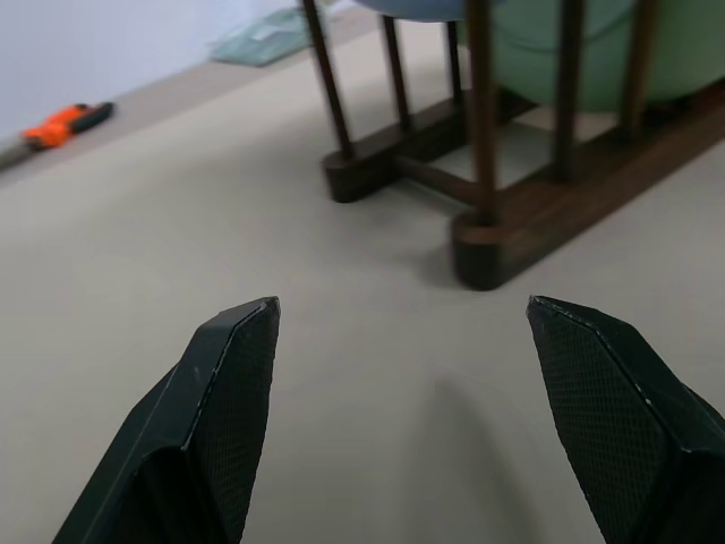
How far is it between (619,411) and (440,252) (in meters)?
0.110

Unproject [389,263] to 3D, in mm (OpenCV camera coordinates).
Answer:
(10, -4, 173)

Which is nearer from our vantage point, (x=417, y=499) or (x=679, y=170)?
(x=417, y=499)

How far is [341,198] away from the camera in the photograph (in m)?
0.224

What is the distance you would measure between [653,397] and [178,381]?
6.8 cm

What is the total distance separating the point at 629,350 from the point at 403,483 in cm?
5.7

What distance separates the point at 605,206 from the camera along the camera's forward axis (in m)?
0.167

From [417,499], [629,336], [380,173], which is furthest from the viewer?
[380,173]

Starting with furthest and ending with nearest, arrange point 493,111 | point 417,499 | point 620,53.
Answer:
point 620,53 > point 493,111 > point 417,499

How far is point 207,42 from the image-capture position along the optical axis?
58.1 cm

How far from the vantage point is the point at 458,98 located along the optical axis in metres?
0.243

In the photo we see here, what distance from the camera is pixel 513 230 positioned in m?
0.151

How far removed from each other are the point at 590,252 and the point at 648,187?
4.8cm

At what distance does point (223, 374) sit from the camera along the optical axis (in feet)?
0.225

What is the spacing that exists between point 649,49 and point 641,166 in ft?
0.135

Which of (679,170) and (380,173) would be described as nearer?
(679,170)

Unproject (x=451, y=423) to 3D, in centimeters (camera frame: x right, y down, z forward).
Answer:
(2.2, 3.7, 11.1)

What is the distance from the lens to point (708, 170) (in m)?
0.177

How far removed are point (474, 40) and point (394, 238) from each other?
0.274 ft

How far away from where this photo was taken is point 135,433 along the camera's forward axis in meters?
0.060

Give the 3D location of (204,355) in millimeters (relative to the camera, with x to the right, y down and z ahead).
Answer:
(-25, 13, 70)

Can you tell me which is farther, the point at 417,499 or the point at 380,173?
the point at 380,173

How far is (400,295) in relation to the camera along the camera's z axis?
0.512 ft
